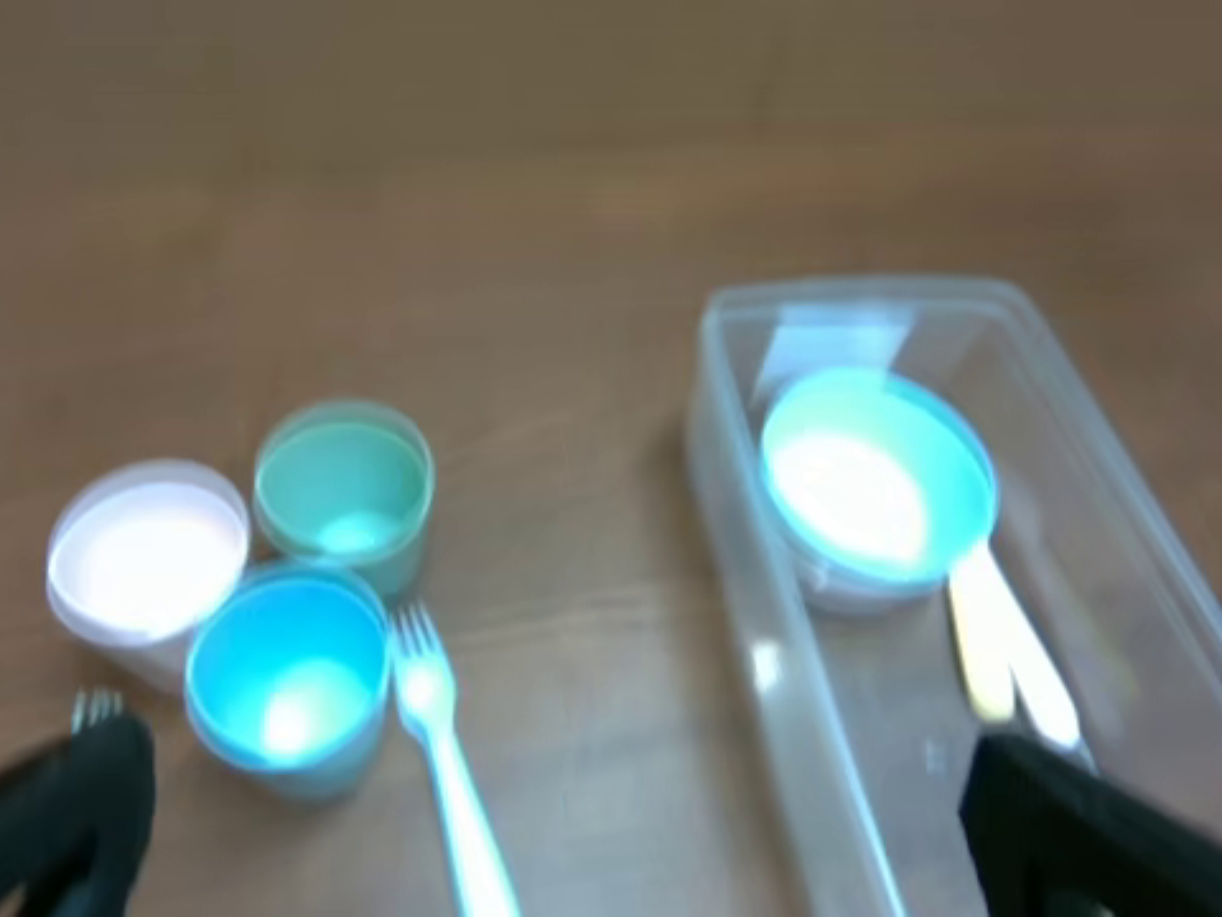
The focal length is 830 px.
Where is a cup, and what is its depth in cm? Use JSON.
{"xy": [291, 648], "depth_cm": 37.2}
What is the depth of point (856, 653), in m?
0.43
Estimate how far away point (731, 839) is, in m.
0.37
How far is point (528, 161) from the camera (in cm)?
62.5
